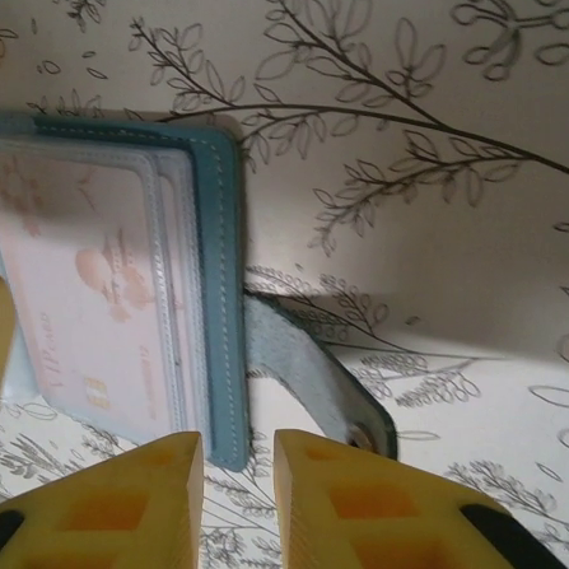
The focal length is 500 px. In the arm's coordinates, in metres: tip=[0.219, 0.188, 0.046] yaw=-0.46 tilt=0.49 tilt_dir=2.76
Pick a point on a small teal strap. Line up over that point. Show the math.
Small teal strap: pixel (312, 365)
Spot straight below the gripper: (299, 358)
Offset right in the picture ≈ 0.003 m
Offset up in the picture ≈ 0.000 m
Picture right, in the arm's axes = (cos(yaw), sin(yaw)) = (cos(-0.46), sin(-0.46)) = (0.896, -0.444)
Picture up, in the arm's axes = (-sin(yaw), cos(yaw)) = (0.444, 0.896)
Move = offset right × picture right + offset up × picture up = 0.003 × (0.896, -0.444) + 0.000 × (0.444, 0.896) = (0.003, -0.001) m
Target = tip + move = (0.219, 0.188) + (0.003, -0.001) = (0.222, 0.187) m
Length of the move = √(0.003² + (-0.001)²) = 0.003 m
Lined up before the move (within 0.02 m)? 0.003 < 0.02, so yes
